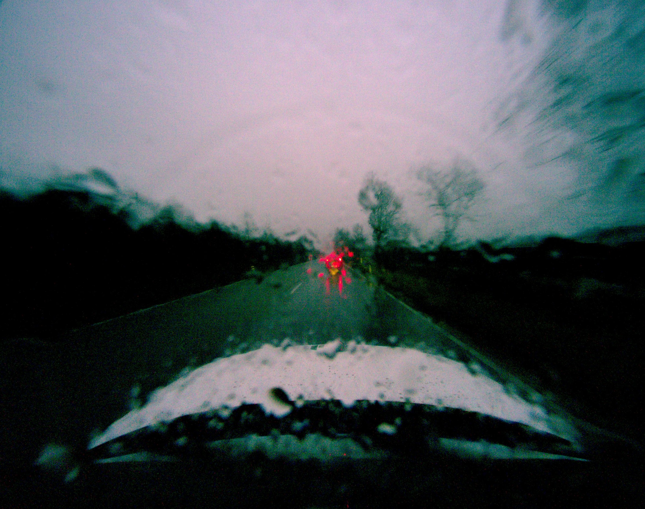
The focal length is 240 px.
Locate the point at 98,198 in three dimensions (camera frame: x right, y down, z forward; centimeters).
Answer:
(-1070, -254, 1132)

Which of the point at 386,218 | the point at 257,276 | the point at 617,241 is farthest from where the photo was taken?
the point at 386,218

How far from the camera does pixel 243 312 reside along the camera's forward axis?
6.58m

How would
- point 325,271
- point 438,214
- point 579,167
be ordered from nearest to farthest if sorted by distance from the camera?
1. point 579,167
2. point 438,214
3. point 325,271

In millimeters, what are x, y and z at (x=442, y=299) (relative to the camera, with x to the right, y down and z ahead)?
(3498, 1396, 7306)

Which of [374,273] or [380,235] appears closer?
[374,273]

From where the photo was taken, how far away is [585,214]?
621 cm

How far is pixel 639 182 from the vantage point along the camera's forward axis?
4.85 metres

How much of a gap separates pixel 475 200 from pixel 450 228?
251 cm

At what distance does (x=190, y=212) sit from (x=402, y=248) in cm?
1983

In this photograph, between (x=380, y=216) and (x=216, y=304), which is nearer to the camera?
(x=216, y=304)

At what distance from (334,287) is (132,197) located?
15617 millimetres

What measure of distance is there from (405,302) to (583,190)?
203 inches

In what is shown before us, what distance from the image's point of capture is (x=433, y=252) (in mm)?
16299

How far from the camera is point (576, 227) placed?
5.05 metres

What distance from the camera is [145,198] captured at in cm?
1586

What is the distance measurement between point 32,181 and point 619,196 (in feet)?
60.2

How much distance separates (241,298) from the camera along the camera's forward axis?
874 cm

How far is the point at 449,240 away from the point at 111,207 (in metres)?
18.6

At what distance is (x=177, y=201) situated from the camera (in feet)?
67.4

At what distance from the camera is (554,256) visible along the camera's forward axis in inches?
288

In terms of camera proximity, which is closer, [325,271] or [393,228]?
[325,271]

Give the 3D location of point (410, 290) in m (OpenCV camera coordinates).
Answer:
(3.51, 1.54, 10.10)
